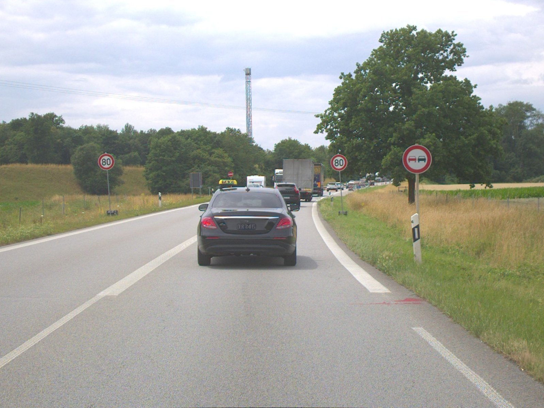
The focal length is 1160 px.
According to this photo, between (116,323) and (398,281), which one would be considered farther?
(398,281)

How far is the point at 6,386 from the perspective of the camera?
8680mm

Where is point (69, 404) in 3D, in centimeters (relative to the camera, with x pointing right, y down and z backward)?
(-138, 135, -792)

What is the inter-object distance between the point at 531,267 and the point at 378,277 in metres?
5.45

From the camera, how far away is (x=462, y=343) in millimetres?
11036

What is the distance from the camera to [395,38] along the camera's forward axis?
76491mm

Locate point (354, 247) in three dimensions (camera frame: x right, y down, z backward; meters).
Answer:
(1.99, 1.03, -28.18)

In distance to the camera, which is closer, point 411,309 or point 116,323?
point 116,323

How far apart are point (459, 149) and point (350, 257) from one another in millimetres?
49488

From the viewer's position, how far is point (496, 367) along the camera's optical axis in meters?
9.63

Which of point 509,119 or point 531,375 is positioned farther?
point 509,119

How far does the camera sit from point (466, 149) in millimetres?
72276

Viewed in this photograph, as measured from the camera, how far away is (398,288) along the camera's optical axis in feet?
54.8

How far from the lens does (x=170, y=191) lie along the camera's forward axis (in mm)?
69817

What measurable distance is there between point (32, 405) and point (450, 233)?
27978 millimetres

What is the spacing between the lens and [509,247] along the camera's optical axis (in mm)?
27561

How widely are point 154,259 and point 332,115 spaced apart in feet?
175

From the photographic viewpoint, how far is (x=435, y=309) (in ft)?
45.4

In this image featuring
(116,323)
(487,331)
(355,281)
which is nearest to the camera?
(487,331)

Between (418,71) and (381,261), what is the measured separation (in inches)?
2074

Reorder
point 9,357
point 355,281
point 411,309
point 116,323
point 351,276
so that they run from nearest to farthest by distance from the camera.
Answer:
point 9,357 < point 116,323 < point 411,309 < point 355,281 < point 351,276

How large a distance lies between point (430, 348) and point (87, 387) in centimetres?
354

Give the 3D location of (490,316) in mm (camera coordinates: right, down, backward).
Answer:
(2206, 1123, -11768)
